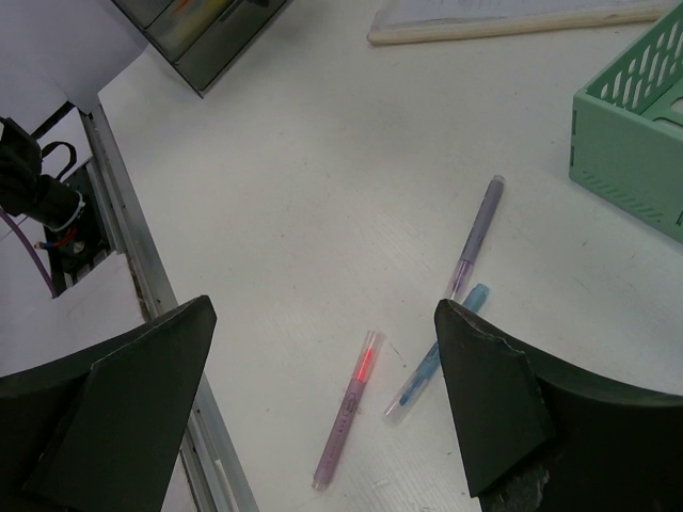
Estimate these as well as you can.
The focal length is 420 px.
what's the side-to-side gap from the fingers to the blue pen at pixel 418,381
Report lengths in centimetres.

6.1 centimetres right

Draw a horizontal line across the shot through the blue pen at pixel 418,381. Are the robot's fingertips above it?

yes

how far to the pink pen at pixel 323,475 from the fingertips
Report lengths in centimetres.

20.3 centimetres

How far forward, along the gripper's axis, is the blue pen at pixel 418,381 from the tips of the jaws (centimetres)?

4.2 centimetres

